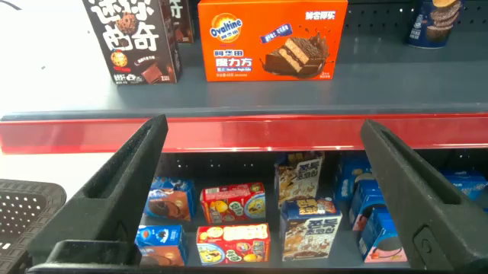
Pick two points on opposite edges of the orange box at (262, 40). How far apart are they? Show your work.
Actual span ≈ 16.7 cm
Endpoints: (202, 40), (339, 40)
Span in the image = 339 − 202 = 137 px
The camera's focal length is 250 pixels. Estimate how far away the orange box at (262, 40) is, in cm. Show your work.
Depth = focal length × actual span ÷ span in the image = 250 × 16.7 ÷ 137 = 30.5 cm
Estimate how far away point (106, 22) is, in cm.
29.0
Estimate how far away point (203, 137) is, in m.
0.285
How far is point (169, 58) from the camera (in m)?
0.319
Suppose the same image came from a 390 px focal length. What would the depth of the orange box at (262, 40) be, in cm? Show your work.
Depth = focal length × actual span ÷ span in the image = 390 × 16.7 ÷ 137 = 47.5 cm
